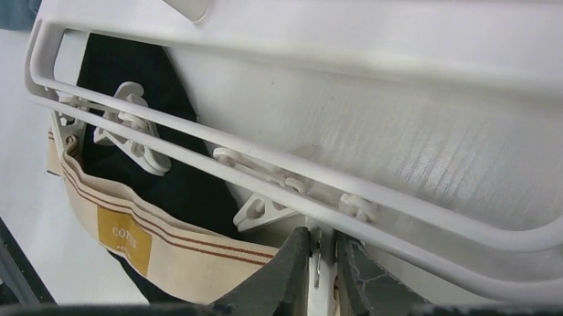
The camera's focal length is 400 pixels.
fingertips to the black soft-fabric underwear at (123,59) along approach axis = 14 cm.
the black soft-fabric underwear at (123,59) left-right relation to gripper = Left.
